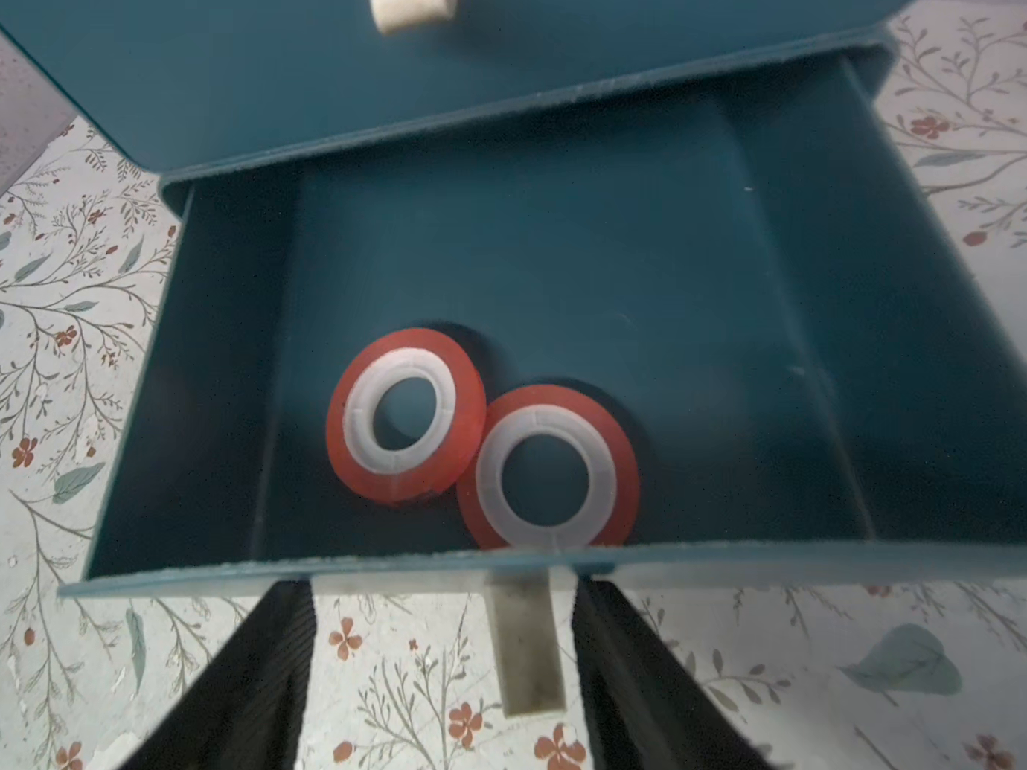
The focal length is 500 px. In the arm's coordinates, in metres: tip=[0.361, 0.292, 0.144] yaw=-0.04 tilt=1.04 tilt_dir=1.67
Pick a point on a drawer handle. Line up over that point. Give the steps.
Drawer handle: at (526, 651)
Going straight down, the gripper lands at: (518, 641)
Offset right in the image: about 0.013 m
Offset up in the image: about -0.005 m
Image right, in the arm's axes = (cos(yaw), sin(yaw)) = (cos(-0.04), sin(-0.04)) = (0.999, -0.040)
Image up, in the arm's axes = (-sin(yaw), cos(yaw)) = (0.040, 0.999)
Move = offset right * image right + offset up * image up = 0.013 * (0.999, -0.040) + (-0.005) * (0.040, 0.999) = (0.013, -0.006) m
New position = tip + move = (0.361, 0.292) + (0.013, -0.006) = (0.374, 0.286) m
Length of the move = sqrt(0.013^2 + (-0.006)^2) = 0.014 m
Lined up already (within 0.02 m)? 0.014 < 0.02, so yes
